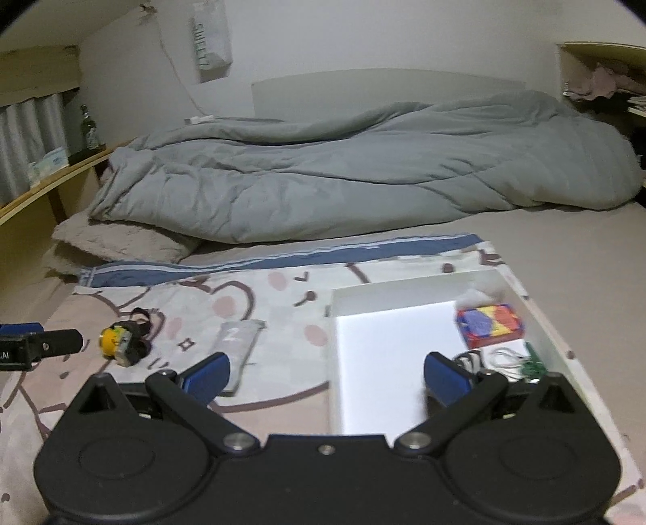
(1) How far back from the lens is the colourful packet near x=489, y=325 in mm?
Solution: 370
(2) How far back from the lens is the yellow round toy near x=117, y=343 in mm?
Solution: 406
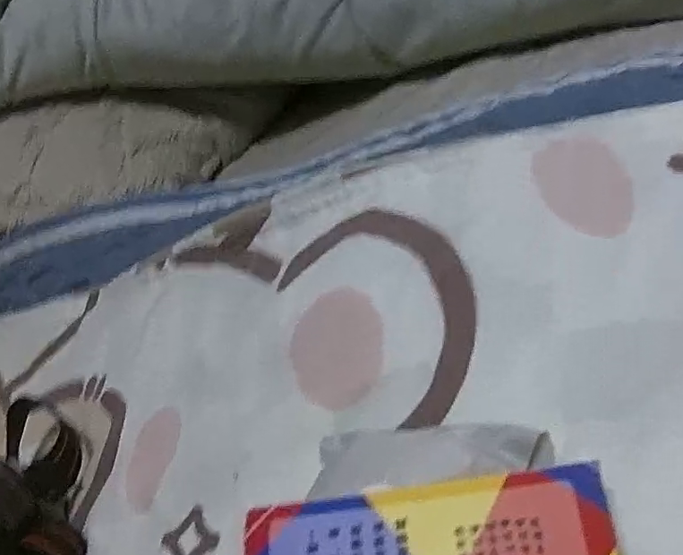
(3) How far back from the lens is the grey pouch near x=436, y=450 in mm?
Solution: 185
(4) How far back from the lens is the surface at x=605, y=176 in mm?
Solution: 205
